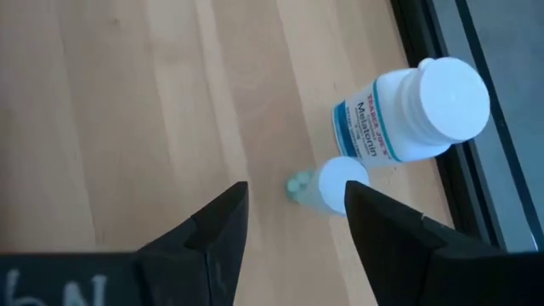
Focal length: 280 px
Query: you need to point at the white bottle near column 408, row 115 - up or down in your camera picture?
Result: up
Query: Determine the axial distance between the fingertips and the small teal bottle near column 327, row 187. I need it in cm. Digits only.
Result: 1.7
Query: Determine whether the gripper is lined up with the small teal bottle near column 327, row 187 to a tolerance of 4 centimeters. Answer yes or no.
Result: Yes
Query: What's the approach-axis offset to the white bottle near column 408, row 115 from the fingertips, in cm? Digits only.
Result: 3.0
